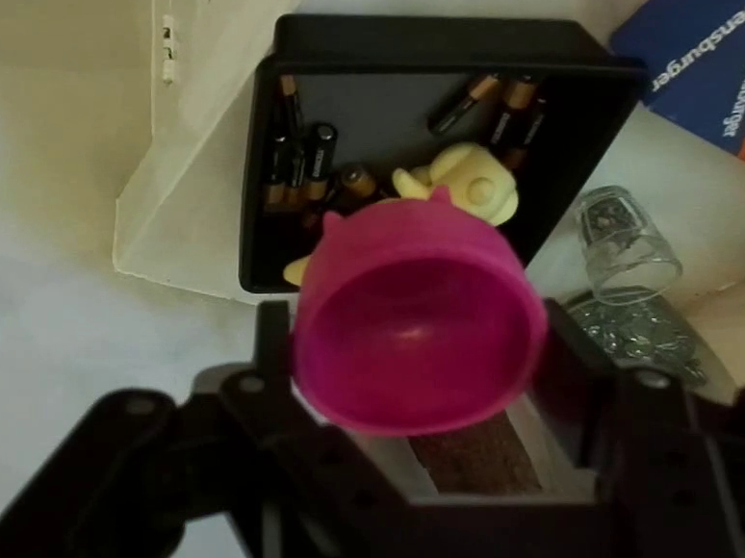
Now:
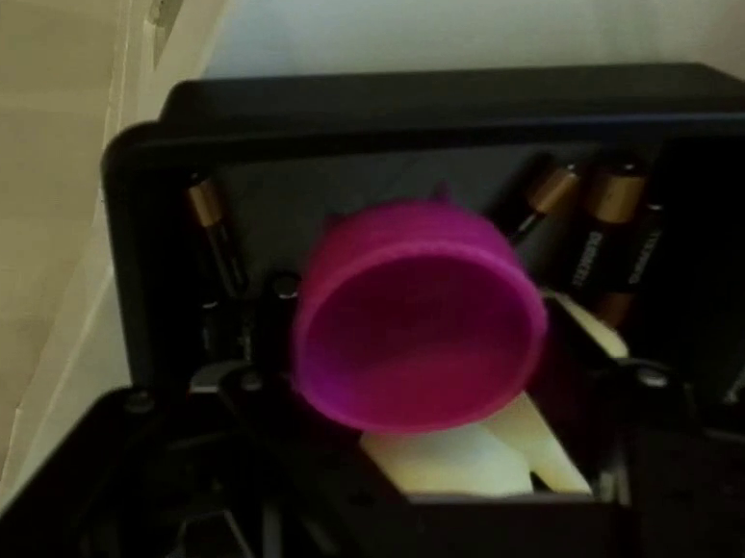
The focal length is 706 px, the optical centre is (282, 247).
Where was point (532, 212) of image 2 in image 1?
[471, 99]
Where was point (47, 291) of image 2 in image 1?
[124, 118]
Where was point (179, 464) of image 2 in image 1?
on the gripper
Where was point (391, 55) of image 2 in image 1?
[399, 6]
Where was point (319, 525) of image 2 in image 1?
on the gripper
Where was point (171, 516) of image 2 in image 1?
on the gripper
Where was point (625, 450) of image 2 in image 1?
on the gripper
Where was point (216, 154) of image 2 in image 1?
[313, 68]
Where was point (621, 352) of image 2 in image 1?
[509, 184]
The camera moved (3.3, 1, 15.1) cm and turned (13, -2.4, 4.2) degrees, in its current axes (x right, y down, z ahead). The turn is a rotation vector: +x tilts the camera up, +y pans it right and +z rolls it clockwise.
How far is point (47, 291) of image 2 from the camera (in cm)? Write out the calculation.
Same point in image 1: (124, 118)
Lens distortion: small
Corrected for the turn = (124, 118) rotated by (-13, 2.4, -4.2) degrees = (154, 290)
Parallax in x = 154 - 47 = 107 px
Pixels from centre = 154 - 282 = -128 px
Depth = (focal length * move right - pixels from centre * move ahead) / parallax = (706 * 3.3 - (-128) * 15.1) / 107 = (2329.8 - (-1932.8)) / 107 = 4262.6 / 107 = 39.8 cm
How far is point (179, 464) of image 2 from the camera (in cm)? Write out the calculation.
Same point in image 1: it moves with the camera, so can't triangulate
Estimated depth: about 11.4 cm
